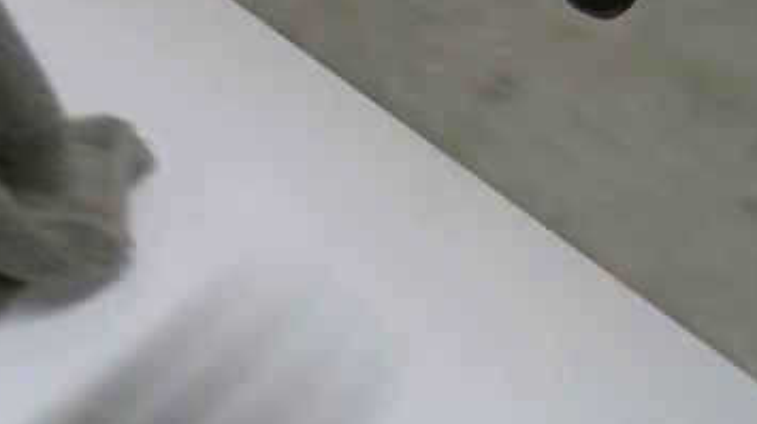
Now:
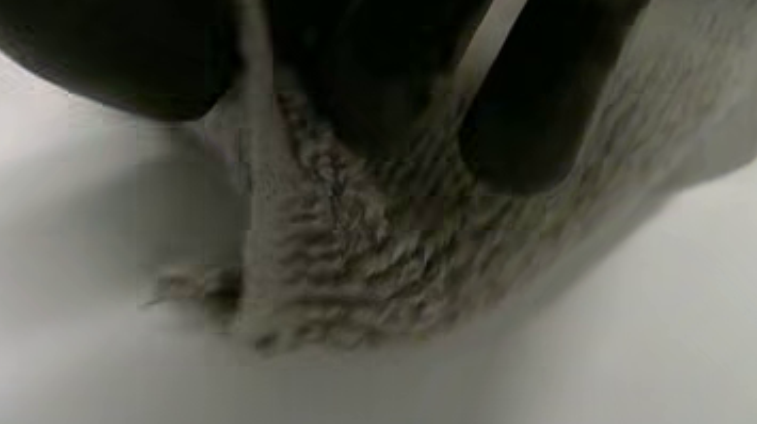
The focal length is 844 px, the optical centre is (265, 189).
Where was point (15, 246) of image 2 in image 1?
out of view
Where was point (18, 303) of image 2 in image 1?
out of view
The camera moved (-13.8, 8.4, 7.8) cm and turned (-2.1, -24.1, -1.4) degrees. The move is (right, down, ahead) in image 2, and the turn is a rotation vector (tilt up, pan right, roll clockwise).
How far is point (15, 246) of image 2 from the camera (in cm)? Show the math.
Match in image 1: out of view, so can't triangulate
Depth by eye ≈ 20.8 cm
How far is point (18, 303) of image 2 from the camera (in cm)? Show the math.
Match in image 1: out of view, so can't triangulate
Depth by eye ≈ 19.9 cm
